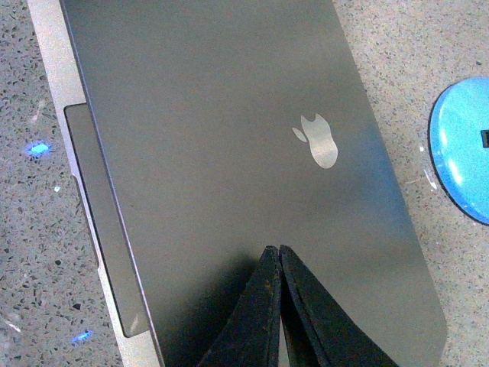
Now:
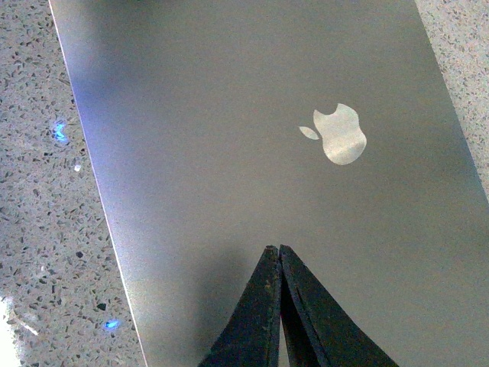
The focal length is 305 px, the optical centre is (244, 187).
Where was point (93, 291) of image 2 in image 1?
[69, 293]
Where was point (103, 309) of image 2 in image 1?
[78, 308]
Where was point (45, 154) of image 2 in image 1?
[28, 177]
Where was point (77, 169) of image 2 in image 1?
[57, 189]
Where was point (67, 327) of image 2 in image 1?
[46, 324]
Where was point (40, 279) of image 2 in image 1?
[23, 284]
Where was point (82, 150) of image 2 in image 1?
[61, 173]
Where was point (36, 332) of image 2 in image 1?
[19, 330]
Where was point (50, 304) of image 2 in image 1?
[31, 305]
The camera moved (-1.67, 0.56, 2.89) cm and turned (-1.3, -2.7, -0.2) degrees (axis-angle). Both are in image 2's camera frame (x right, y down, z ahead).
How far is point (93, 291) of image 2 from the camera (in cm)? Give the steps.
Match in image 1: (69, 293)
Lens distortion: small
Without the rotation = (69, 293) rotated by (1.3, 2.7, 0.2) degrees = (88, 282)
Shift in y = 282 - 291 = -9 px, too small to triangulate
Estimated depth ≈ 13.1 cm
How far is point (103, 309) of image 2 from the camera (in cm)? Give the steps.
Match in image 1: (78, 308)
Lens distortion: small
Without the rotation = (78, 308) rotated by (1.3, 2.7, 0.2) degrees = (97, 297)
Shift in y = 297 - 309 = -12 px
Pixels from centre = 297 - 187 = 110 px
Depth = (focal length * move down - pixels from centre * move ahead) / shift = (305 * 0.56 - 110 * 2.89) / (-12) = (170.8 - 317.9) / (-12) = -147.1 / (-12) = 12.3 cm
